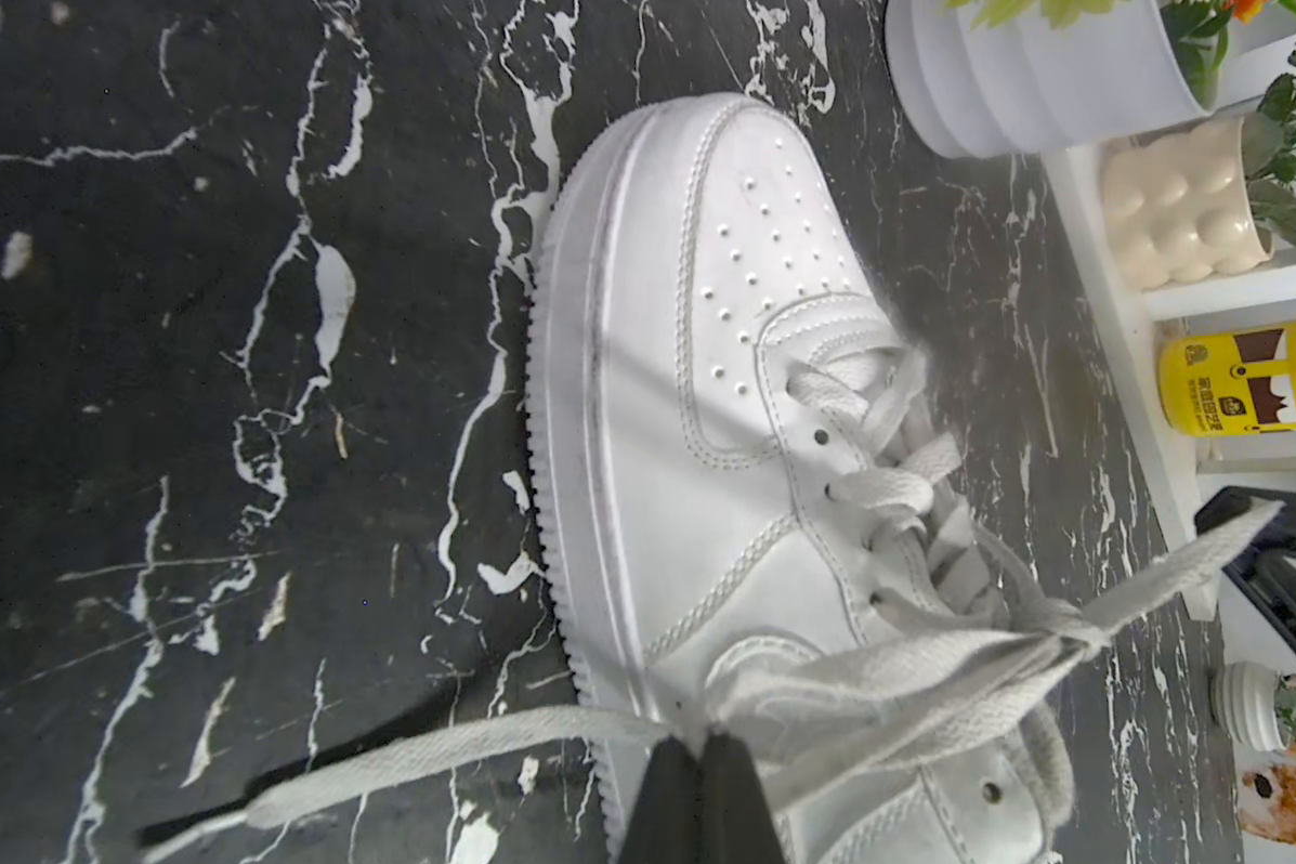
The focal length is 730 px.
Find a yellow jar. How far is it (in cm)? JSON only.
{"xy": [1294, 374], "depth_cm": 48.6}
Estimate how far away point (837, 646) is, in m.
0.163
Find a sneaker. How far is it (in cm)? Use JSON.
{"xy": [788, 594], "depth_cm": 16.8}
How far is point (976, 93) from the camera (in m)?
0.329
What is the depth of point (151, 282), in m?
0.145
